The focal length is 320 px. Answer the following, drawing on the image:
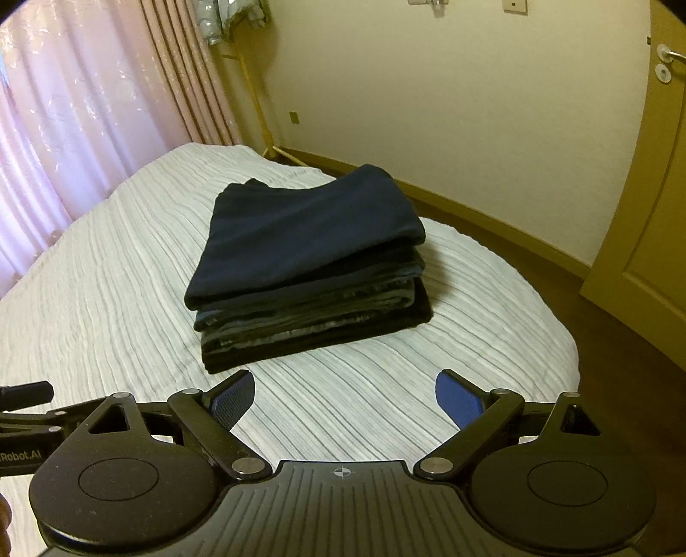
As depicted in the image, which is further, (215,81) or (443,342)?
(215,81)

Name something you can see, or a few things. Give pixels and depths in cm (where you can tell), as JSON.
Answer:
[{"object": "cream wall", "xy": [429, 107], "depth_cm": 107.9}, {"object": "brown door", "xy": [652, 240]}]

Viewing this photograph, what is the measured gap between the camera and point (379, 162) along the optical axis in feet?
4.856

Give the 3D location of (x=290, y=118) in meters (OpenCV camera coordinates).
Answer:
(-0.271, -1.031, 1.667)

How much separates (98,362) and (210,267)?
33.1 cm

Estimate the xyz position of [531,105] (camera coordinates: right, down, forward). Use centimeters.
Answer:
(63.9, -62.7, 78.5)

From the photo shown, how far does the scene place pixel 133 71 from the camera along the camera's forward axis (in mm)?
1051

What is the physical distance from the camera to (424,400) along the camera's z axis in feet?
1.117

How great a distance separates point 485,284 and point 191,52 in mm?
1709

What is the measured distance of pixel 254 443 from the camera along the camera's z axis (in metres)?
0.344

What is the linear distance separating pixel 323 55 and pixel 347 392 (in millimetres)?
1490

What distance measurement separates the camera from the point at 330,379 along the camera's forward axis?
14.77 inches

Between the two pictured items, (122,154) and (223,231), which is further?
(122,154)

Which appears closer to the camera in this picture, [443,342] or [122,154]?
[443,342]

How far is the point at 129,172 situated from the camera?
4.356ft

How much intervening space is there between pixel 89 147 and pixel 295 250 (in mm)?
1519

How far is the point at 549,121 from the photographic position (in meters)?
0.780

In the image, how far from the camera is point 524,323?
0.394 meters
